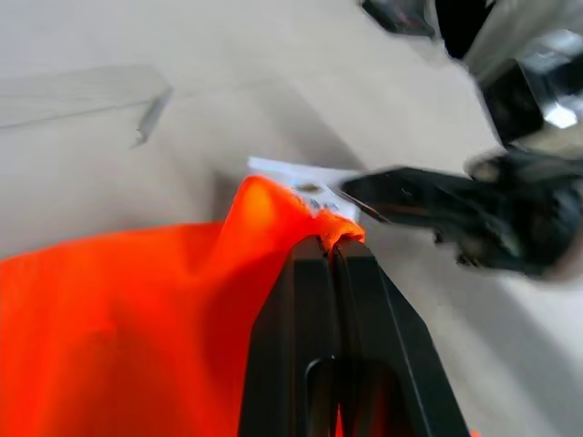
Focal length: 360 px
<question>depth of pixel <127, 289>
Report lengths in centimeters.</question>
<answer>12.7 cm.</answer>
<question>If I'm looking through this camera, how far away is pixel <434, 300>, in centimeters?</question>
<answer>21.1 cm.</answer>
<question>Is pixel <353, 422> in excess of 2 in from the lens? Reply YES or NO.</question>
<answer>YES.</answer>
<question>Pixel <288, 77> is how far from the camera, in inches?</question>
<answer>11.3 in.</answer>
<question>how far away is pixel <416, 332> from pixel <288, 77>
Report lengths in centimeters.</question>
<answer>26.3 cm.</answer>
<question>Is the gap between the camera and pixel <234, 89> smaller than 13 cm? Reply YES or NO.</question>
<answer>NO.</answer>
